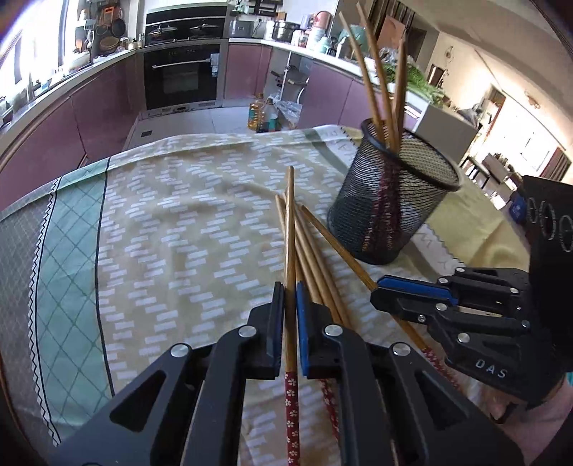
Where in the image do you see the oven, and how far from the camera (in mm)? 183,75, 1540 millimetres
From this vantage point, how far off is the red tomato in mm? no red tomato visible
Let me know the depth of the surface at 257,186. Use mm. 213 millimetres
